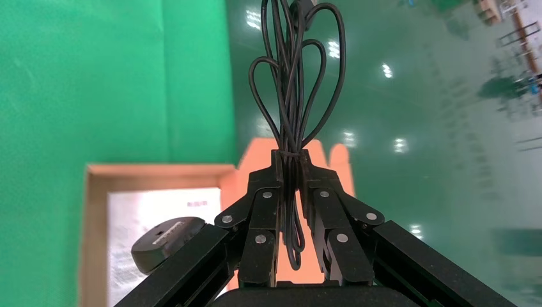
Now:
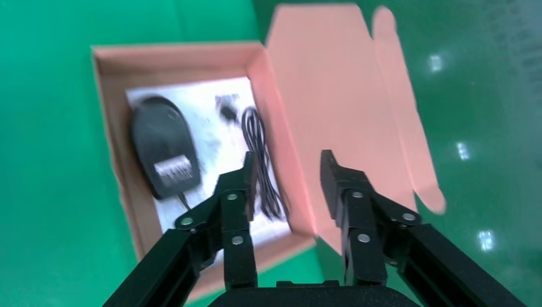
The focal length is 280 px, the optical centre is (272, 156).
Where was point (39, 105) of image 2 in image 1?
[23, 205]
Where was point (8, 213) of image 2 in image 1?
out of view
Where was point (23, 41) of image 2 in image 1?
[25, 145]
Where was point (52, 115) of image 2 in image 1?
[32, 215]
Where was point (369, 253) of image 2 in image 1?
on the gripper
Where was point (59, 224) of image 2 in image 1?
out of view
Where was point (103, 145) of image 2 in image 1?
[73, 245]
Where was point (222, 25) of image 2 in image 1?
[205, 140]
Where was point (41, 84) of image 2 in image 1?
[30, 185]
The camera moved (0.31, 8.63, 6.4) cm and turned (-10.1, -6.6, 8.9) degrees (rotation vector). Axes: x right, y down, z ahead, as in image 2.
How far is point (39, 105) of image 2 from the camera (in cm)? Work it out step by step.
In image 1: (23, 205)
Lens distortion: small
With the camera's turn undone = (23, 205) rotated by (10.1, 6.6, -8.9) degrees = (86, 185)
Disparity in y = 185 - 105 = 80 px
Pixels from centre = 185 - 156 = 29 px
Depth = (focal length · move down - pixels from centre · move ahead) / disparity = (280 · 8.63 - 29 · 6.4) / 80 = (2416.4 - 185.6) / 80 = 2230.8 / 80 = 27.9 cm
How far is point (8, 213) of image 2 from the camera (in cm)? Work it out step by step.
In image 1: out of view, so can't triangulate
Depth ≈ 25.0 cm
